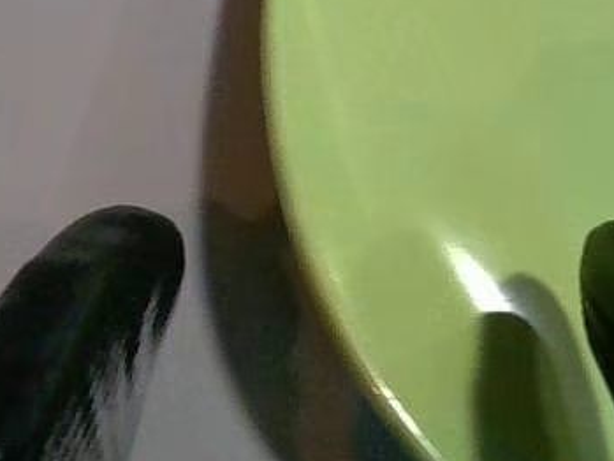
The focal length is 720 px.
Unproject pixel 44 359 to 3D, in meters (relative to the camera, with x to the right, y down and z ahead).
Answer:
(-0.024, 0.012, 0.066)

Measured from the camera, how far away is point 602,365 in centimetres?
9.4

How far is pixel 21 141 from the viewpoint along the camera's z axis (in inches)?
4.23

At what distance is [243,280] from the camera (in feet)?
0.37

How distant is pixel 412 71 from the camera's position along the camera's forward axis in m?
0.11

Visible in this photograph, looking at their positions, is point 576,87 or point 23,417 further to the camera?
point 576,87

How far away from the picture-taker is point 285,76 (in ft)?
0.34

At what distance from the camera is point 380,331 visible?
0.10 metres

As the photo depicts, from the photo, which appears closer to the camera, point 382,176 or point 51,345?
point 51,345

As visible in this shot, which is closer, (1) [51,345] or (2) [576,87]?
(1) [51,345]

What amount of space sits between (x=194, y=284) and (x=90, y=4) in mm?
49

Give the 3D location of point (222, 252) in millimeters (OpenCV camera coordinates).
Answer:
(-13, 3, 113)

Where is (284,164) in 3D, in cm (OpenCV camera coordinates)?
(-0.3, -0.9, 10.1)

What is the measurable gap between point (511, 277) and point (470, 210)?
0.038ft

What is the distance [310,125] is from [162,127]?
0.03m

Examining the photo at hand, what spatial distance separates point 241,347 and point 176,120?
37 millimetres

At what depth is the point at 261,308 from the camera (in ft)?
0.37

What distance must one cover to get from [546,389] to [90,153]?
0.245 ft

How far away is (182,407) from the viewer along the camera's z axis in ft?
0.34

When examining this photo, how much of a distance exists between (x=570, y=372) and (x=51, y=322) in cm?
7.2

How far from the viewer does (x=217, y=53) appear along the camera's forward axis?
0.12 metres
